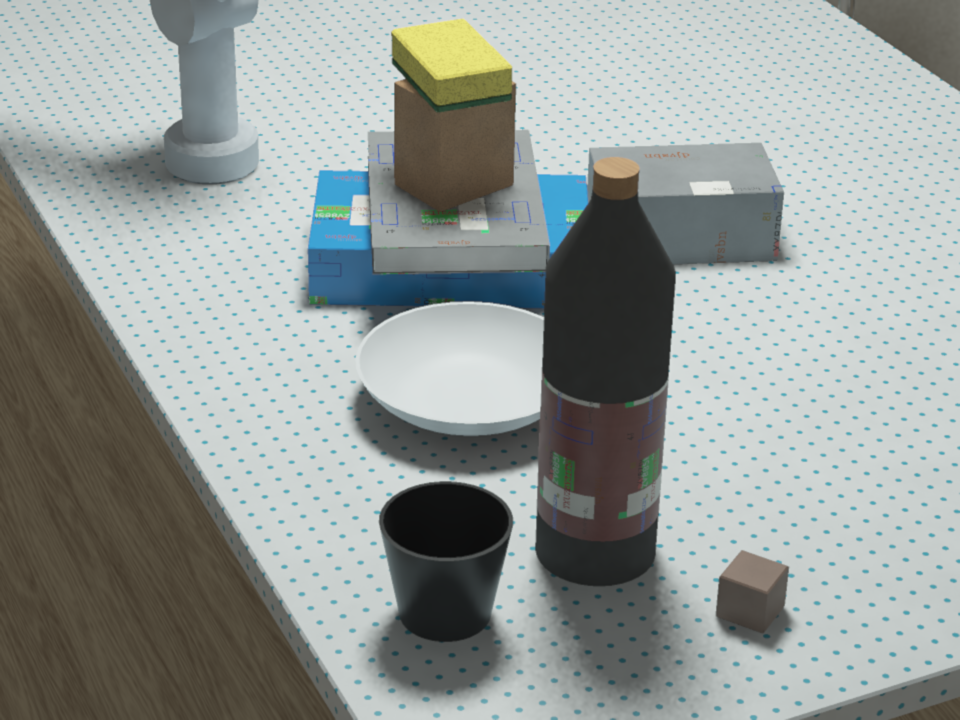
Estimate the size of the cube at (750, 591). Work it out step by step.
Physical size ≈ 4.9 cm
Edges: (739, 624), (763, 558)
Apparent size = √((763 − 739)² + (624 − 558)²) = 70 px
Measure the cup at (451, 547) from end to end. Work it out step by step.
Physical size ≈ 11.0 cm
Edges: (437, 481), (471, 636)
Apparent size = √((471 − 437)² + (636 − 481)²) = 159 px
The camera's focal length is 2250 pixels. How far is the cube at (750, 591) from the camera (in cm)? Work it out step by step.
Distance from the camera = focal length × physical size ÷ apparent size = 2250 × 4.9 ÷ 70 = 157.5 cm
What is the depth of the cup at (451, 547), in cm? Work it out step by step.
Distance from the camera = focal length × physical size ÷ apparent size = 2250 × 11.0 ÷ 159 = 155.7 cm
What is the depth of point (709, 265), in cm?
199.5
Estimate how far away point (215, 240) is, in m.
2.018
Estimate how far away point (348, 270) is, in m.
1.907
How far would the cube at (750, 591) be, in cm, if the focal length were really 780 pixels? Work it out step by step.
Distance from the camera = focal length × physical size ÷ apparent size = 780 × 4.9 ÷ 70 = 54.6 cm
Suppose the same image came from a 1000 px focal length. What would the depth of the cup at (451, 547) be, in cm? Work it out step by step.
Distance from the camera = focal length × physical size ÷ apparent size = 1000 × 11.0 ÷ 159 = 69.2 cm
